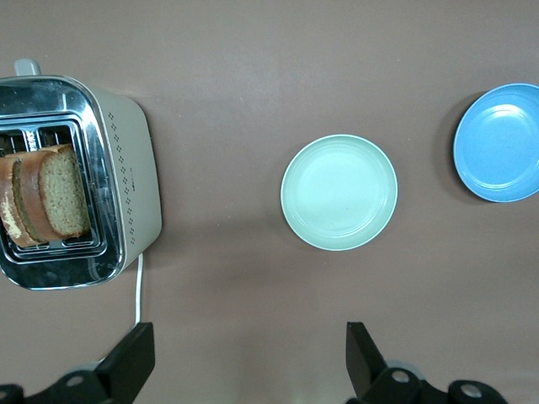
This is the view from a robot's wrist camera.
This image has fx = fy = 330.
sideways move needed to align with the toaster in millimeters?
left 239
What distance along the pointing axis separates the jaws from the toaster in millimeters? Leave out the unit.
204
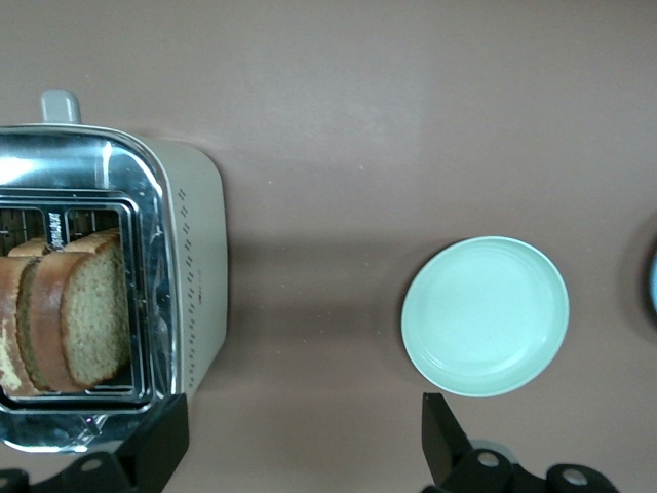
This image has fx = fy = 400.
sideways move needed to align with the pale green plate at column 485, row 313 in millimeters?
right 197
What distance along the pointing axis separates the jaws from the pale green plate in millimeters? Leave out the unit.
318
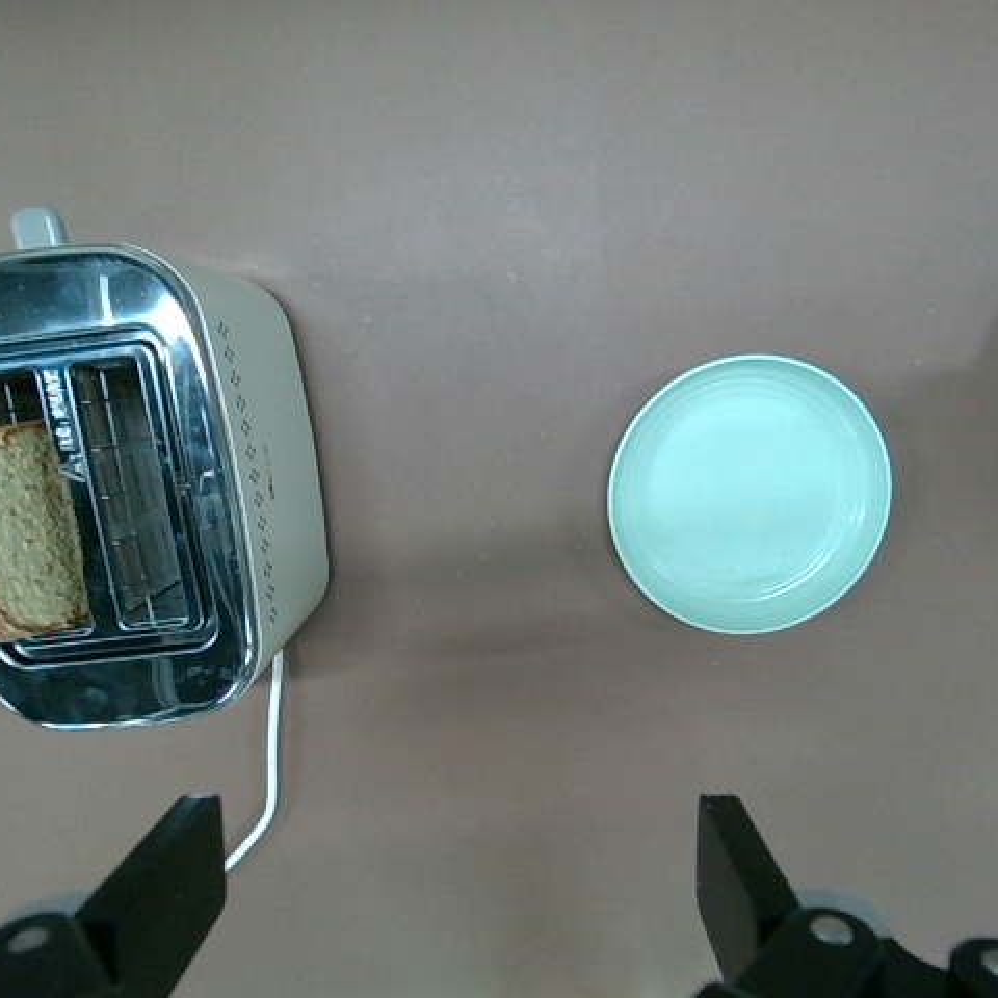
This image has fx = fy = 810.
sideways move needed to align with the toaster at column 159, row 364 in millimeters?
left 165
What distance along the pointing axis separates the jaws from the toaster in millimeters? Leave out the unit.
241
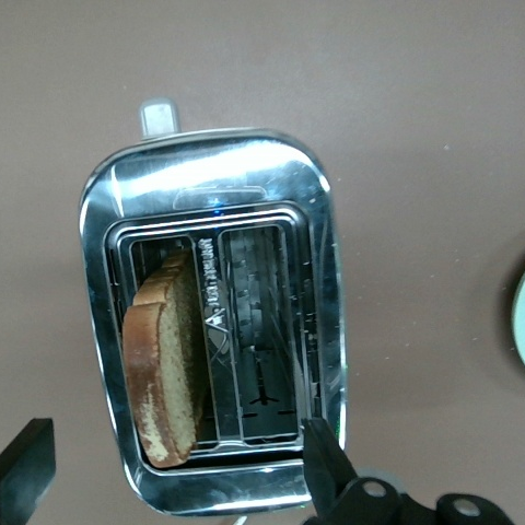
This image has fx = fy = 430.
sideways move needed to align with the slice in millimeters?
left 13
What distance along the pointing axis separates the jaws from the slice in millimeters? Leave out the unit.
68
